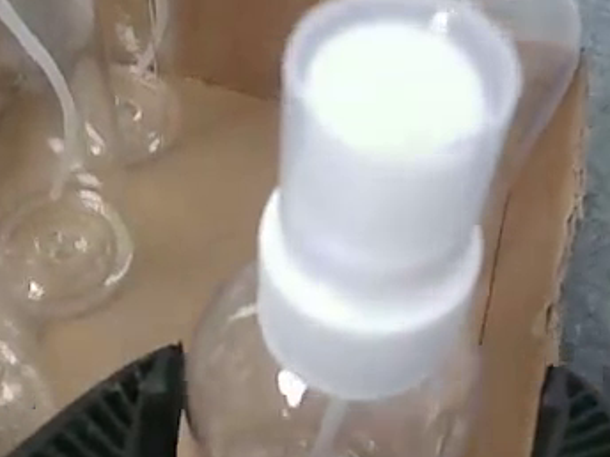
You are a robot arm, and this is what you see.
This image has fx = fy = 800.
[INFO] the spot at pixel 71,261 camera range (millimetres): 243
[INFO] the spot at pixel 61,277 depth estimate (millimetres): 240
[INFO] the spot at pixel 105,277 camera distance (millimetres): 244
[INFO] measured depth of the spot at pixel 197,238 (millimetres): 260
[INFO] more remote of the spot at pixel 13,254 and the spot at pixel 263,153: spot at pixel 263,153
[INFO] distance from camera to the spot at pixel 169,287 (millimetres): 249
